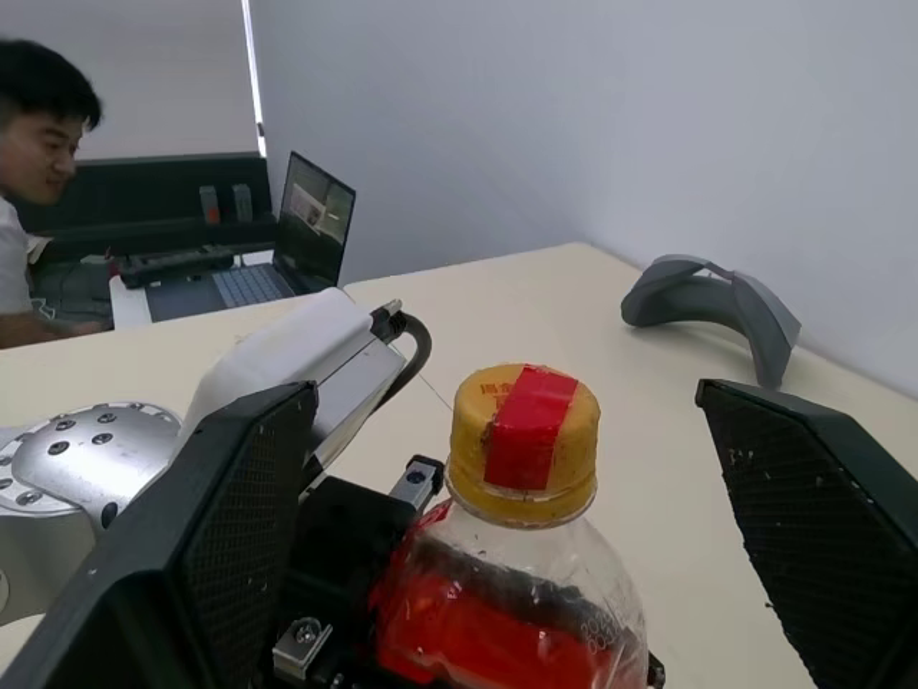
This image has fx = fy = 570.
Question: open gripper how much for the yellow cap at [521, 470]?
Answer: Close to 27 millimetres.

